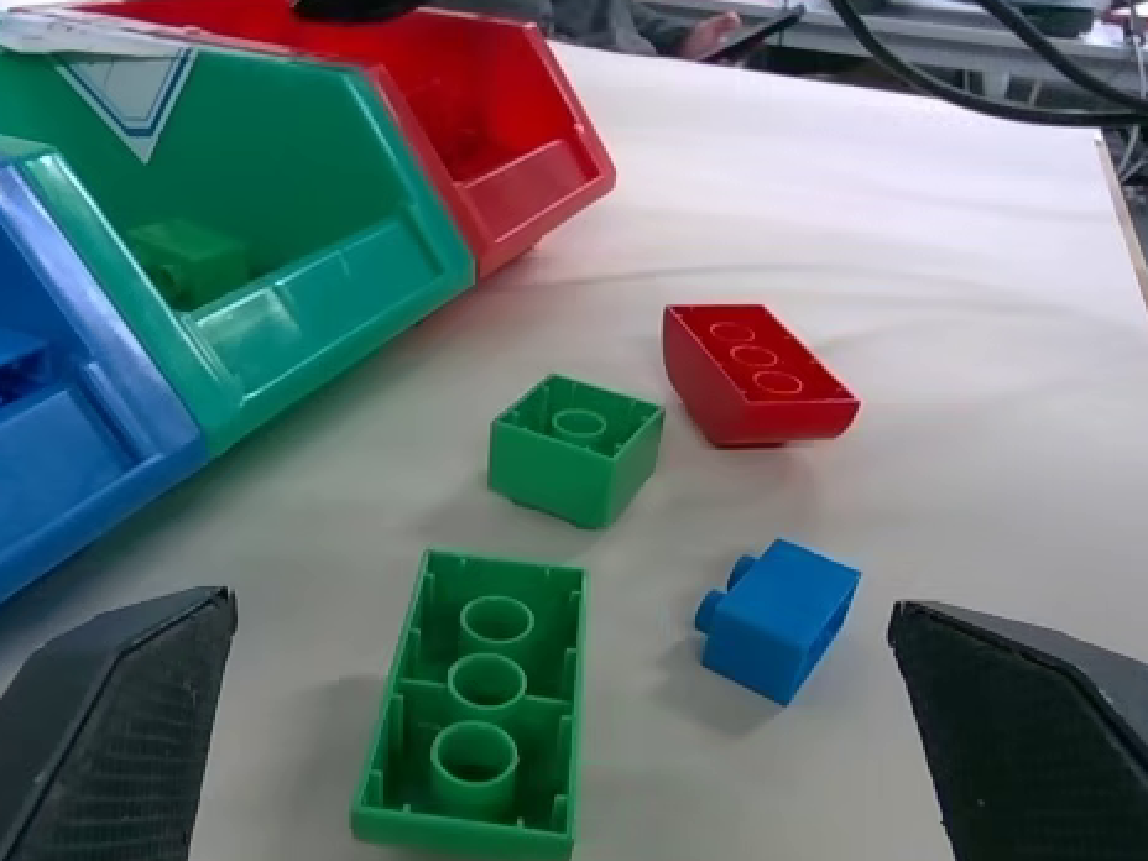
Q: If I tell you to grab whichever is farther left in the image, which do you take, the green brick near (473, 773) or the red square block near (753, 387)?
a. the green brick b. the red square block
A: a
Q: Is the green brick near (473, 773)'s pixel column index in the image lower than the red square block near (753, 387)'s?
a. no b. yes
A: b
